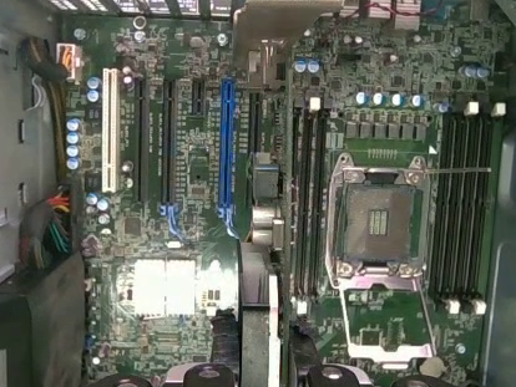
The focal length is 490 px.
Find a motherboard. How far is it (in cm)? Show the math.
Location: (377, 127)
Edge pixels: (84, 207), (494, 190)
Size in pixels = √((494 − 84)² + (207 − 190)²) = 410 px
Physical size ≈ 30.4 cm
Distance = focal length × physical size / size in pixels = 490 × 30.4 / 410 = 36.3 cm
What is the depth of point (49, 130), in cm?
33.7
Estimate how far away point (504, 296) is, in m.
0.359
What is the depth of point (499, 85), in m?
0.359
